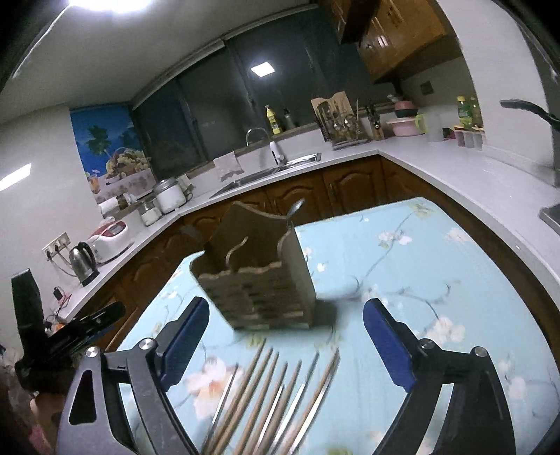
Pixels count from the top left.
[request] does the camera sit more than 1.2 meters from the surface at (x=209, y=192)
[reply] yes
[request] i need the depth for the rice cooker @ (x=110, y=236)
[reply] 0.991 meters
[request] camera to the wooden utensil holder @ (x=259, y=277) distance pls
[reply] 0.260 meters
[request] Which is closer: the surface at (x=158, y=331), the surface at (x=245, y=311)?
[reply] the surface at (x=245, y=311)
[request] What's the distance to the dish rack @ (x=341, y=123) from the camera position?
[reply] 1.329 meters
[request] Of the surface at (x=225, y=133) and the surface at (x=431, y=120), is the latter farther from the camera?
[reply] no
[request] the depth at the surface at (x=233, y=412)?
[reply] 0.198 meters
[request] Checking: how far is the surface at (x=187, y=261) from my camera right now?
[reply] 0.678 meters
